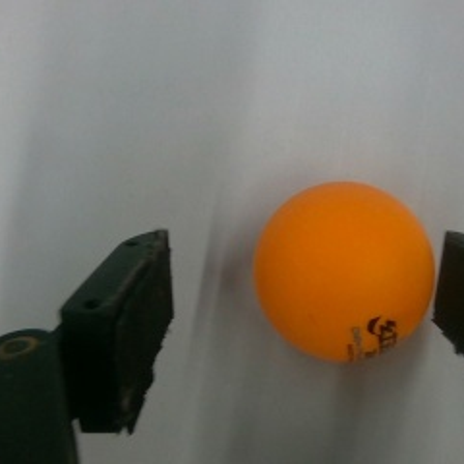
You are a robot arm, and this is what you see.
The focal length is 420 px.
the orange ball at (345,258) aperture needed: 3.7 cm
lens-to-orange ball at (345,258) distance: 8.1 cm
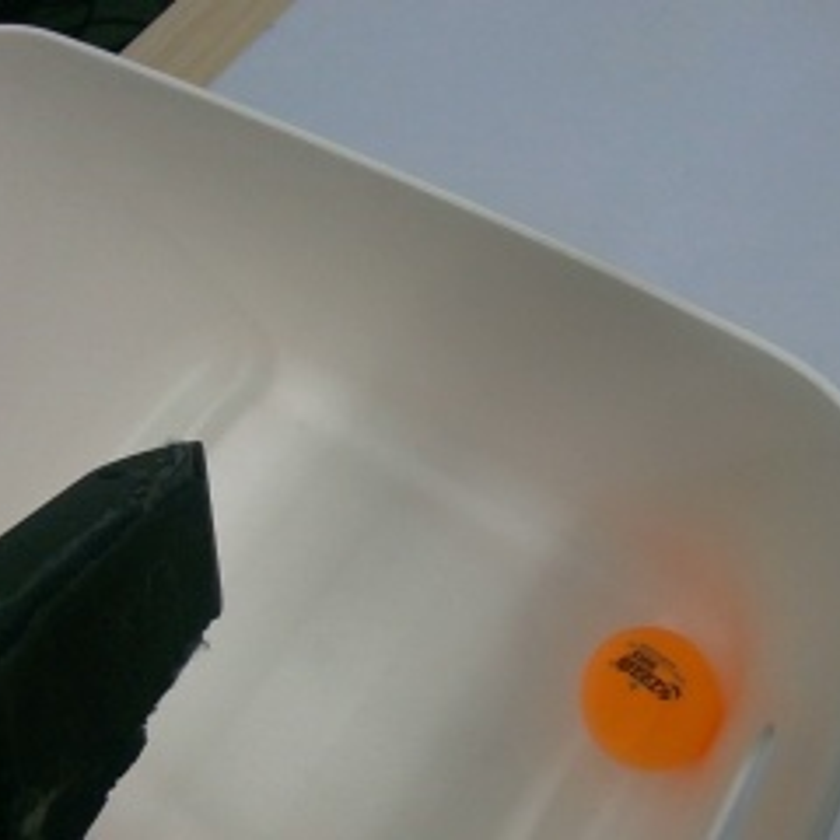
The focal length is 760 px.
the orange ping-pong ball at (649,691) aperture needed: 4.2 cm
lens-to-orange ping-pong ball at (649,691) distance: 23.3 cm
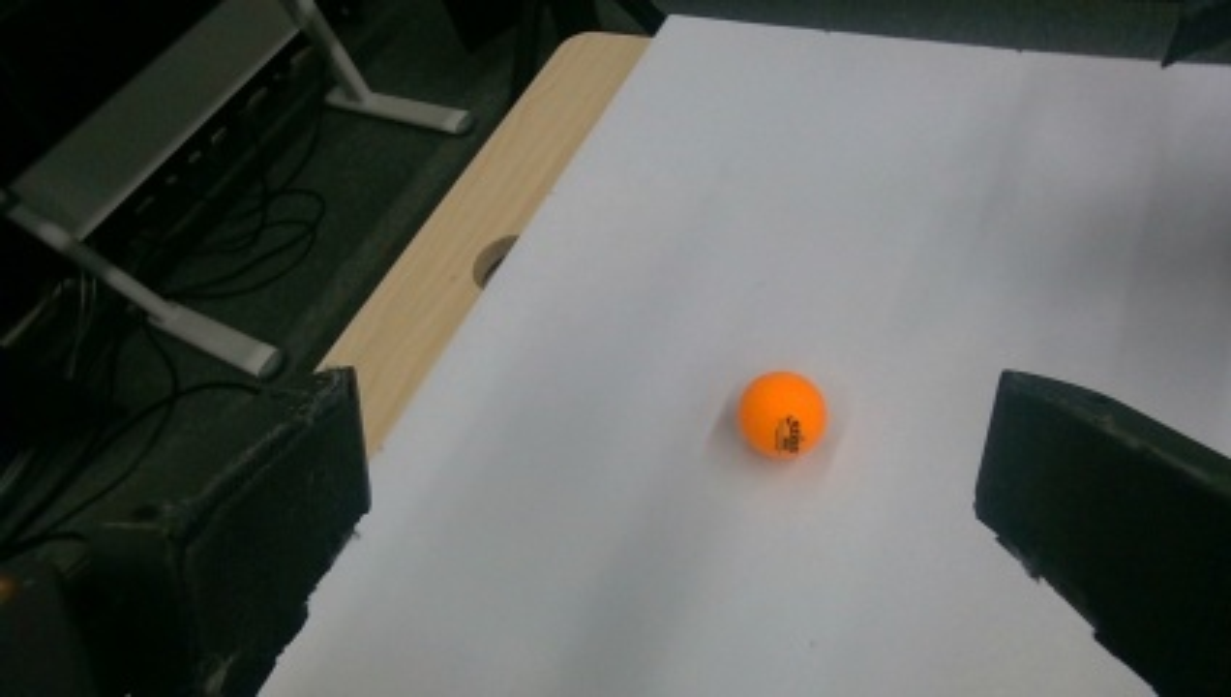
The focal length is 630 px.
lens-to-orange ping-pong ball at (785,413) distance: 27.9 cm
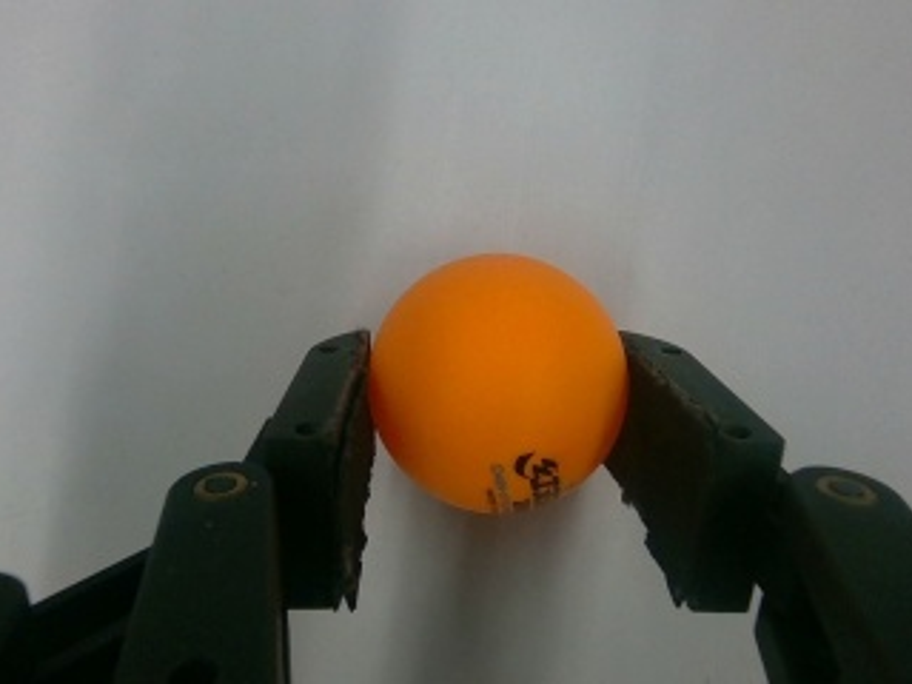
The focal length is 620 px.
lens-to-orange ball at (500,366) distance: 7.3 cm
